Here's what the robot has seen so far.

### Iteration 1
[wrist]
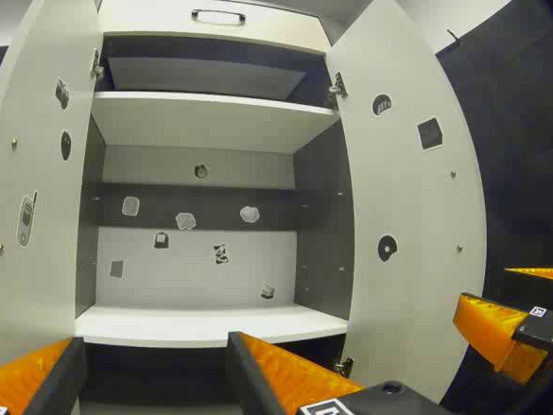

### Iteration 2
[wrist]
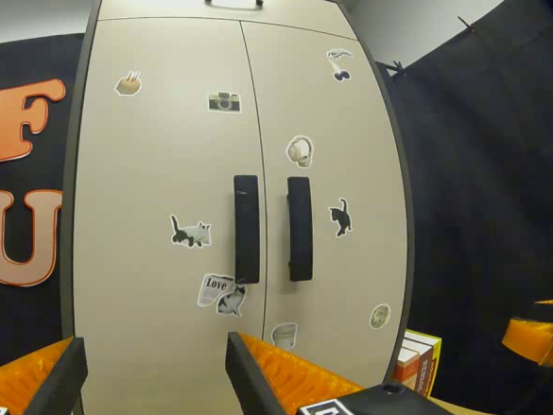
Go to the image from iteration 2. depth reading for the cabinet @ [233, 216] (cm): 38.3
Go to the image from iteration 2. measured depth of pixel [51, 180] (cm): 65.6
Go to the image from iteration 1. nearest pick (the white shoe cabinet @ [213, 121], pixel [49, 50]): pixel [49, 50]
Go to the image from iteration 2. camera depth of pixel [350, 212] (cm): 44.4
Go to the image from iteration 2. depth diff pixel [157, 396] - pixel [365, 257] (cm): -12.8
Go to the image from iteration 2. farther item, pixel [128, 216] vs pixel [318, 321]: pixel [318, 321]
